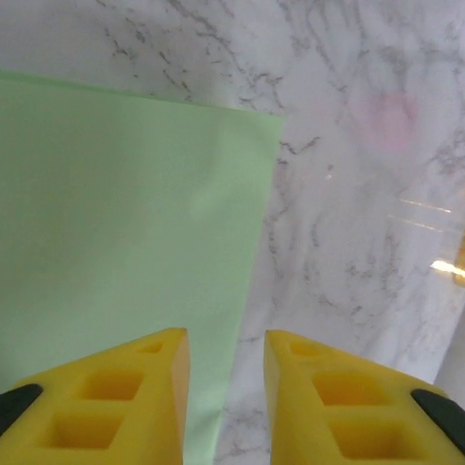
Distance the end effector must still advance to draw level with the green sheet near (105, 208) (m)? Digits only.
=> 0.033
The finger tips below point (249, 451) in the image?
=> No.
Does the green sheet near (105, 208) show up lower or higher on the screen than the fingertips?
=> Higher.
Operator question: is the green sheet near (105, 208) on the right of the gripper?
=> No.
